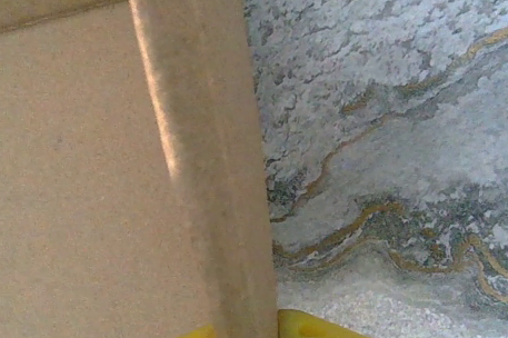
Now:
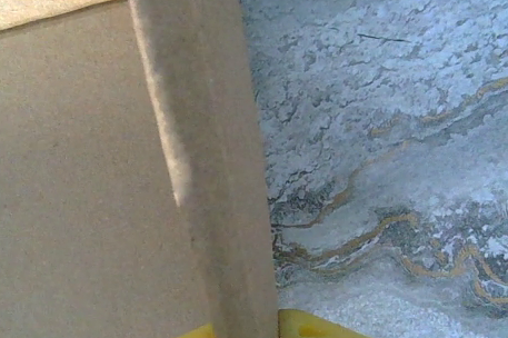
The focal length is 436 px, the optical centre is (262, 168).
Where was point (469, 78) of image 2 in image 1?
[457, 34]
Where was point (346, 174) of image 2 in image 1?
[318, 159]
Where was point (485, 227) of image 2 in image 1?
[488, 213]
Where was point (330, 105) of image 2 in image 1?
[294, 81]
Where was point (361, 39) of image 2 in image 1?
[323, 0]
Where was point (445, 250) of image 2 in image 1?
[440, 242]
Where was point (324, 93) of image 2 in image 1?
[285, 69]
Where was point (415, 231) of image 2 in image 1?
[403, 221]
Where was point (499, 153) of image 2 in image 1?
[501, 124]
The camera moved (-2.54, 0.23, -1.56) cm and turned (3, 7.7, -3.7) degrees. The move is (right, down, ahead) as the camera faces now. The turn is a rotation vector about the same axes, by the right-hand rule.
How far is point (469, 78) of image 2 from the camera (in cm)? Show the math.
In image 1: (457, 34)
Lens distortion: small
Corrected for the turn = (457, 34) rotated by (-3, -7.7, 3.7) degrees = (395, 75)
Shift in x = 395 − 469 = -74 px
Pixels from centre = 395 − 262 = 133 px
Depth = (focal length × move right − pixels from centre × move ahead) ÷ shift = (436 × (-2.54) − 133 × (-1.56)) ÷ (-74) = (-1107.44 − (-207.48)) ÷ (-74) = -899.96 ÷ (-74) = 12.2 cm
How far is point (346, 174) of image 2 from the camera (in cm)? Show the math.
In image 1: (318, 159)
Lens distortion: small
Corrected for the turn = (318, 159) rotated by (-3, -7.7, 3.7) degrees = (259, 184)
Shift in x = 259 − 346 = -87 px
Pixels from centre = 259 − 262 = -3 px
Depth = (focal length × move right − pixels from centre × move ahead) ÷ shift = (436 × (-2.54) − (-3) × (-1.56)) ÷ (-87) = (-1107.44 − 4.68) ÷ (-87) = -1112.12 ÷ (-87) = 12.8 cm
